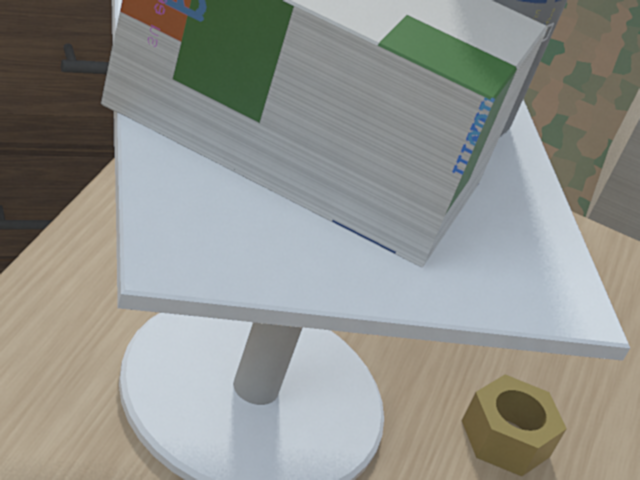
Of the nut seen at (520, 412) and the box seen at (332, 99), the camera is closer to the box.
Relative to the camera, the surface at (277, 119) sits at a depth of 42.4 cm.
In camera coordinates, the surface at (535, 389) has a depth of 59.8 cm.
